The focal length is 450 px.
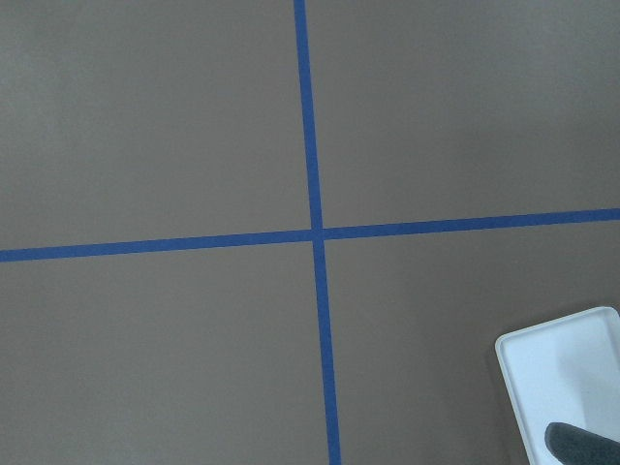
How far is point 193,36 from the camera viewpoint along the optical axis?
39.1 centimetres

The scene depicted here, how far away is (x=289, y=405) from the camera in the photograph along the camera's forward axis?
1.221ft

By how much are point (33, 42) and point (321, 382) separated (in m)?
0.385

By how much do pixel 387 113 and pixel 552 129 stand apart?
5.59 inches

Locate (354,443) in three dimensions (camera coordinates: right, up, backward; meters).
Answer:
(0.036, -0.171, -0.370)

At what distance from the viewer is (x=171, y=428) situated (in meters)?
0.371

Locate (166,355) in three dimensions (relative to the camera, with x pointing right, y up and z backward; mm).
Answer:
(-120, -100, -375)

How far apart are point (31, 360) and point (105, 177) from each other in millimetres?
165

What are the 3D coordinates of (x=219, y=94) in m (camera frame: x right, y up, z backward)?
(-0.078, 0.121, -0.388)

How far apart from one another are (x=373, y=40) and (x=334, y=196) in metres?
0.140

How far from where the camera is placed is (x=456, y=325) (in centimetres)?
37.5

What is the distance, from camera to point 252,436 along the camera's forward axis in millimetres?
371

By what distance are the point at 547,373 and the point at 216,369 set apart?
0.896 feet

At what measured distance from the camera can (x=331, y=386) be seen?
1.223ft

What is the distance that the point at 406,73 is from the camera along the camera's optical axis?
1.274 ft

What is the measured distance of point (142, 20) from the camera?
0.393 meters

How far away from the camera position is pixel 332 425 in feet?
1.217

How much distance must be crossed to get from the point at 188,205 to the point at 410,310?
207 mm
